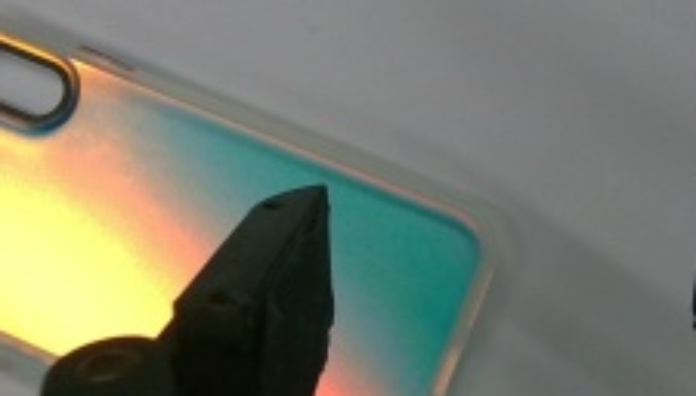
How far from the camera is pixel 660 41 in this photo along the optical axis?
15.3 centimetres

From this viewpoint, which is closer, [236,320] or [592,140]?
[236,320]

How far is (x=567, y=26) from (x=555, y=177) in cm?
3.8

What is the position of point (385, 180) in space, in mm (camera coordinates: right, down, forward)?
(9, -4, 162)

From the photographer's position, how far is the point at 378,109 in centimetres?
16.5

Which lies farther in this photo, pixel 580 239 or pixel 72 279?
pixel 72 279

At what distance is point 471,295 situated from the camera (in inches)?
6.06

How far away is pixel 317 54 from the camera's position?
17.0cm

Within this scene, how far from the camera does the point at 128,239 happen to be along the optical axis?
172 millimetres

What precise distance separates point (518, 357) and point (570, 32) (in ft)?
0.259

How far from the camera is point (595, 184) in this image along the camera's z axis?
0.498 ft

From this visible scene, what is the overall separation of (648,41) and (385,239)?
80 mm

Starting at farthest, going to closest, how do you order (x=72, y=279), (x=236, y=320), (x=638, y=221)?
(x=72, y=279) > (x=638, y=221) > (x=236, y=320)

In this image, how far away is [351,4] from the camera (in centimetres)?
17.0

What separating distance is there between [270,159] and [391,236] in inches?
1.38

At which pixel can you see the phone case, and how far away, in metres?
(159,270), 0.169 metres

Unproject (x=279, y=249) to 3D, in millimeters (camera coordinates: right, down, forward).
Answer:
(-8, 6, 83)

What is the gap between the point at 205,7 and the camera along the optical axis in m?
0.177
